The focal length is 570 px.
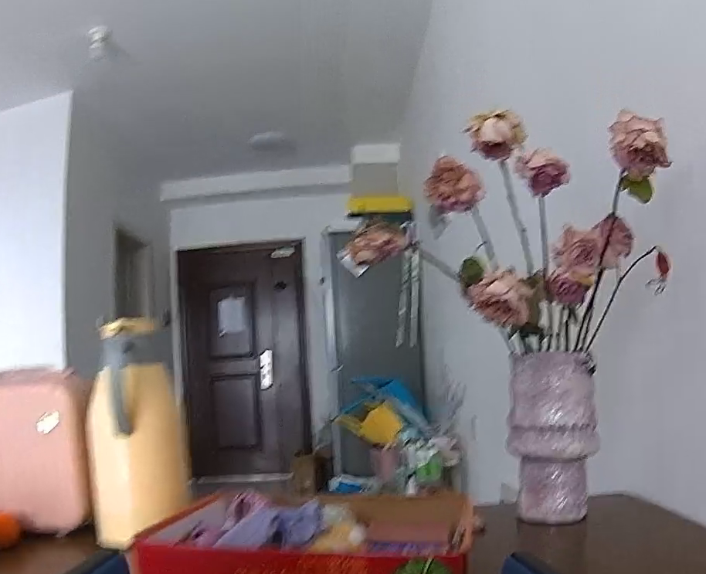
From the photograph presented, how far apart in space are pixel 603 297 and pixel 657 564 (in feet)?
1.915

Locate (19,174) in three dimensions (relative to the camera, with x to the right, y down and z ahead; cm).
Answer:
(-188.9, -75.1, 291.3)

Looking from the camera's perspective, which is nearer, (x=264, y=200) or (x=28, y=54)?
(x=28, y=54)

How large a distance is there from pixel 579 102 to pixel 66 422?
3.548 feet

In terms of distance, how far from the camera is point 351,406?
3.179 metres

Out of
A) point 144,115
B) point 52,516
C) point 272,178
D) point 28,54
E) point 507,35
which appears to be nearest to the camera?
point 52,516

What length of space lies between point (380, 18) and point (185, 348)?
11.179 feet

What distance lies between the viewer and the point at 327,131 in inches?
160.79

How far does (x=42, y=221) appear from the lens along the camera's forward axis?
2875mm

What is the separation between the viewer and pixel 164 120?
11.915 feet

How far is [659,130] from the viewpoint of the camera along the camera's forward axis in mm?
590

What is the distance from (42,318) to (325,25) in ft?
6.945

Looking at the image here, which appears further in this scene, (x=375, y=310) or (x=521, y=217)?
(x=375, y=310)

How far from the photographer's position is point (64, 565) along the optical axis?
0.585m

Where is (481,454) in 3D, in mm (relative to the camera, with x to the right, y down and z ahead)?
(470, 589, 1975)

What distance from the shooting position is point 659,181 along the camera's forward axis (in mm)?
790

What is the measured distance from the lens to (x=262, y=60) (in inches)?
119.04

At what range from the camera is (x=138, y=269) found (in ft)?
14.227

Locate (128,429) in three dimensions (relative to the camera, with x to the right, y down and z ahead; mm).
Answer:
(-289, 175, 683)

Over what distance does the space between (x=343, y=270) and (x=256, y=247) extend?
6.268 ft

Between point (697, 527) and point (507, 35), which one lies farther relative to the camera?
point (507, 35)

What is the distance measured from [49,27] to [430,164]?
2.003 m

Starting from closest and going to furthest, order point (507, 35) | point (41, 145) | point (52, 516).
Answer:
point (52, 516)
point (507, 35)
point (41, 145)
